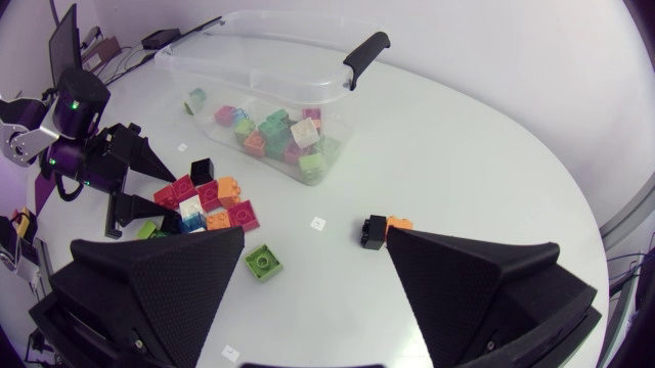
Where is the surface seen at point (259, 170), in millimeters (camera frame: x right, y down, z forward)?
(-87, -3, 338)

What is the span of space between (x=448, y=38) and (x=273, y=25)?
393mm

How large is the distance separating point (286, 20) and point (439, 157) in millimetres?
332

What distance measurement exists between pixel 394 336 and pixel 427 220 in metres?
0.157

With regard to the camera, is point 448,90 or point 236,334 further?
point 448,90

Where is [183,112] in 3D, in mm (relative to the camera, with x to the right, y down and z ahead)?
(-291, -129, 433)

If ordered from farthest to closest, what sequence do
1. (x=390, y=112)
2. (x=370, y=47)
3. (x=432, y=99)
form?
1. (x=432, y=99)
2. (x=390, y=112)
3. (x=370, y=47)

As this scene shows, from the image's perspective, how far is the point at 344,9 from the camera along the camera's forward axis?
0.489m

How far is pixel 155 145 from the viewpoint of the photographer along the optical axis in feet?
1.239

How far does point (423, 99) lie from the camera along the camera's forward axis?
44.6cm

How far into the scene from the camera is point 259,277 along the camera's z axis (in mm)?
228

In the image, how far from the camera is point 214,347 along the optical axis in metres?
0.189

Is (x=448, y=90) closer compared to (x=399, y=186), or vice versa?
(x=399, y=186)

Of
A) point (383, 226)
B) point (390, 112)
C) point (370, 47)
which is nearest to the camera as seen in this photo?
point (370, 47)

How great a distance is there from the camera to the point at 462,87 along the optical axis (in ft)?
1.580

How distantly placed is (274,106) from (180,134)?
0.290 meters

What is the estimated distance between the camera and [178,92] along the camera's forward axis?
49.0cm

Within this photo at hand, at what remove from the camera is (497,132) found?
39.4 cm

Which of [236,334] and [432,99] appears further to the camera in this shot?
[432,99]

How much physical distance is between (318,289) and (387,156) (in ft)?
0.723

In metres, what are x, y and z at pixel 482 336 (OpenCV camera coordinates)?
(0.042, 0.042, 0.037)

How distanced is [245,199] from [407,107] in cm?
34.5

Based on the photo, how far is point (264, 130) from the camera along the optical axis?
0.852 feet
